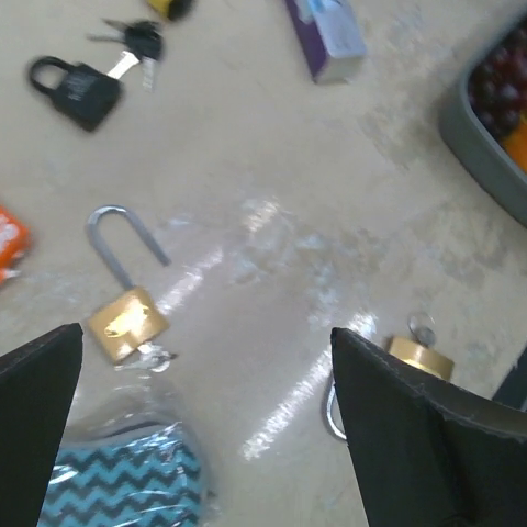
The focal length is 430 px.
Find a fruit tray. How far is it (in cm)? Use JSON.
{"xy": [505, 118], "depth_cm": 44.1}
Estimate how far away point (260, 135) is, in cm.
45.2
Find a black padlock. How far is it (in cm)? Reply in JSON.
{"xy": [86, 93], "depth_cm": 39.8}
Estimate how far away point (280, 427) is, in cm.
38.3
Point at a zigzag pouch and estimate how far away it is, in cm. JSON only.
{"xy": [139, 477], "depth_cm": 30.1}
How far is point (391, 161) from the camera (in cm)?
47.4
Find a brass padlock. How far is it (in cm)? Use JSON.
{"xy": [125, 324], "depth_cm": 36.7}
